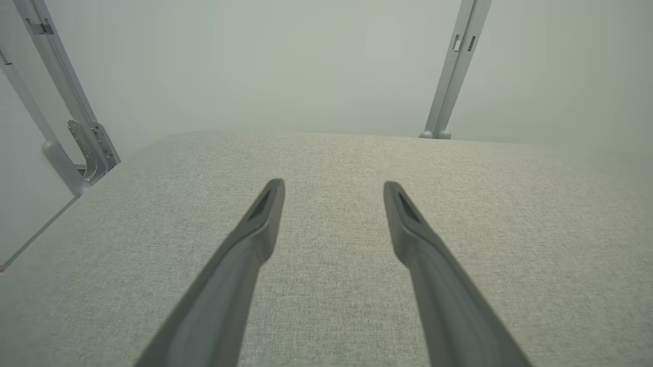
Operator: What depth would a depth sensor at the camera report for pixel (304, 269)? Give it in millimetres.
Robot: 214
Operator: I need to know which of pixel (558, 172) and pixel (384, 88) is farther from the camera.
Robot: pixel (384, 88)
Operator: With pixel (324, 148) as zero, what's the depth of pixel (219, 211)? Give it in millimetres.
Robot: -114
